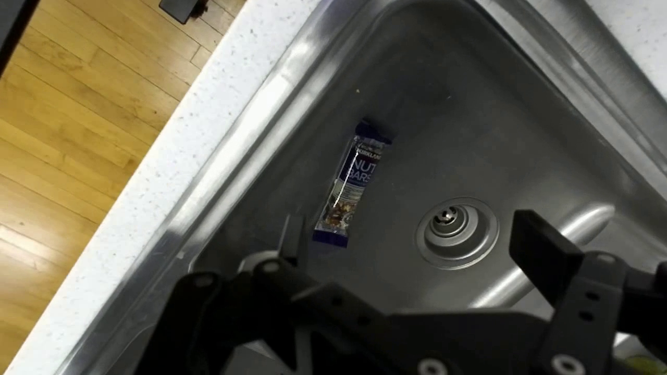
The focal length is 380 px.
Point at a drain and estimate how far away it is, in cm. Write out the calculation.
Location: (457, 228)
Edges: (422, 255), (492, 211)
Span in the image = sqrt((492 - 422)^2 + (255 - 211)^2) = 83 px
Actual span: about 11.1 cm
Distance = focal length * actual span / span in the image = 380 * 11.1 / 83 = 50.8 cm
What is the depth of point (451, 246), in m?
0.547
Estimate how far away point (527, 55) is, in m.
0.294
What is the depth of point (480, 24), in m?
0.290
